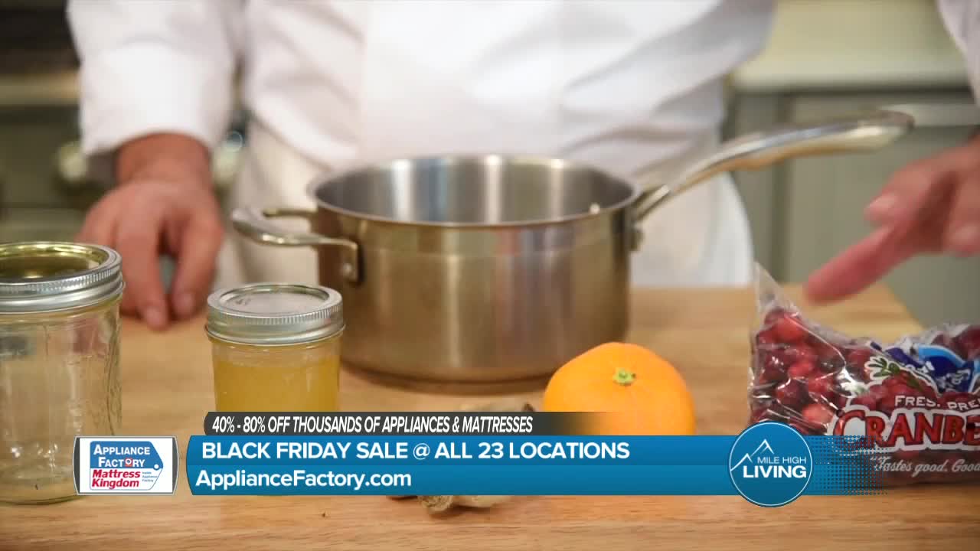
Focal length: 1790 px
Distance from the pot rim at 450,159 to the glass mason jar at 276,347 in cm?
About 30.7 centimeters

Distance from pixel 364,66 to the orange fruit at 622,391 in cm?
About 43.1 centimeters

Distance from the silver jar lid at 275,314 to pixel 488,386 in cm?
About 17.9 centimeters

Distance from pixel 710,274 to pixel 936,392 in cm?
About 53.3 centimeters

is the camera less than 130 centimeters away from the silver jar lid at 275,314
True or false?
True

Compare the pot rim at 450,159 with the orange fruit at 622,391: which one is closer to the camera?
The orange fruit

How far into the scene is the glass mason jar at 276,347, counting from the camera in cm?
About 94.6 centimeters

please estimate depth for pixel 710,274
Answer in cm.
About 144.6 centimeters

